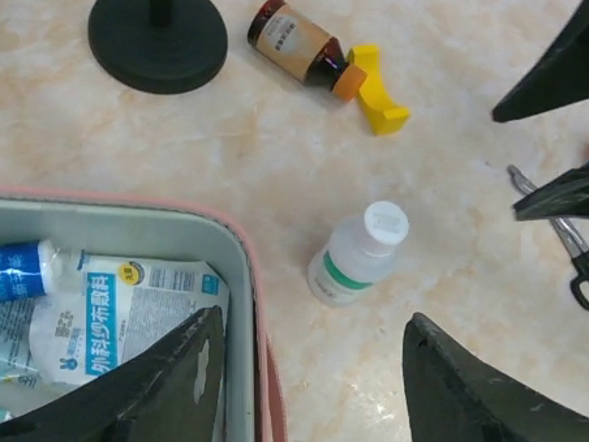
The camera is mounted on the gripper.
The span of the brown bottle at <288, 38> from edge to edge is 42 mm.
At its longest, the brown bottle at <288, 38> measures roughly 99 mm.
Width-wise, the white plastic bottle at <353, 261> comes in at 43 mm.
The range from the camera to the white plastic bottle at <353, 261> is 352 mm.
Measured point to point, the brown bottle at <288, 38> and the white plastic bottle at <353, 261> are 205 mm apart.
